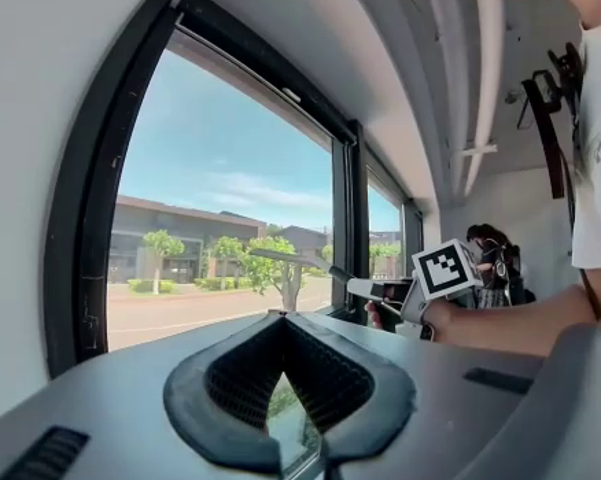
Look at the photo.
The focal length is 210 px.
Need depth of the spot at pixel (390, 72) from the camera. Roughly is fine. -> Maybe 0.58 meters.
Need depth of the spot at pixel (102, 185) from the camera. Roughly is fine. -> Maybe 0.21 meters.
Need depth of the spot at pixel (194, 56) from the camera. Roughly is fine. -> Maybe 0.37 meters.
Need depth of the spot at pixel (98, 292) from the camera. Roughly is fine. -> Maybe 0.21 meters.
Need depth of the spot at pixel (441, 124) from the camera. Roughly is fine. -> Maybe 1.18 meters.
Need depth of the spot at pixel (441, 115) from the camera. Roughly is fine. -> Maybe 1.09 meters.
